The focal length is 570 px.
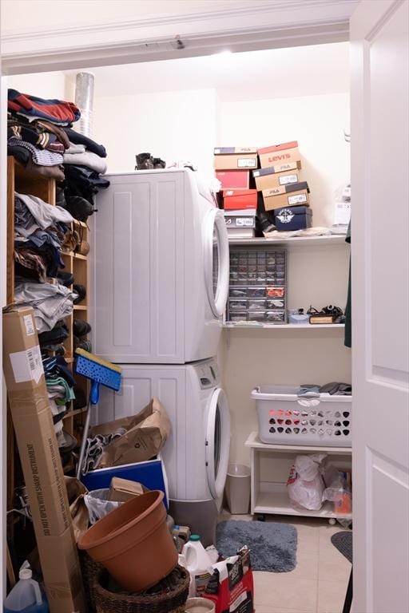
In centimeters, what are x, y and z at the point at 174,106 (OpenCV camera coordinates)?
(-21, -137, 388)

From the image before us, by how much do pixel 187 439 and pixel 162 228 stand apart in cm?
109

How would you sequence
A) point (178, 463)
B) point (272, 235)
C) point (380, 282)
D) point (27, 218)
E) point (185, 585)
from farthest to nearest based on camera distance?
point (272, 235), point (178, 463), point (27, 218), point (185, 585), point (380, 282)

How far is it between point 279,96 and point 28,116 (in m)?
2.16

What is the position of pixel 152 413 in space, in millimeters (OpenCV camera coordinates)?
(-250, 517, 2744)

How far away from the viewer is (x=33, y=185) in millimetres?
2580

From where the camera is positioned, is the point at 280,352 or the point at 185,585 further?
the point at 280,352

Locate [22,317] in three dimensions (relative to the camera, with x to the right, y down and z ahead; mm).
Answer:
(-644, 38, 2004)

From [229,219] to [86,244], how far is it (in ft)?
3.63

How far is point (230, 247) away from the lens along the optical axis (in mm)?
3949

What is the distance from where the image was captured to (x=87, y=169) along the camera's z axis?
9.15 feet

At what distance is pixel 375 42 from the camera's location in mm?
1507

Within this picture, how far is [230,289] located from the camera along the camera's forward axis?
383 cm

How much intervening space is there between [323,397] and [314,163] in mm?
1609

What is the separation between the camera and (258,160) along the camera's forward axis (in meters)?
3.81

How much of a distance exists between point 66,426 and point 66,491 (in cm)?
55

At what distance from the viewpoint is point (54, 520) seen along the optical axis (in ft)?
6.69

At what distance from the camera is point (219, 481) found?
317cm

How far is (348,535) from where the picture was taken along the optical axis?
324cm

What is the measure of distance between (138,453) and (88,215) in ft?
3.95

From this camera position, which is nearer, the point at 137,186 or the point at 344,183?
the point at 137,186

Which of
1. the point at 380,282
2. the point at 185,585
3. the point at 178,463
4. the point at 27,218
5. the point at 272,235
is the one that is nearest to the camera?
the point at 380,282

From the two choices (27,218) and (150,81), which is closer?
(27,218)
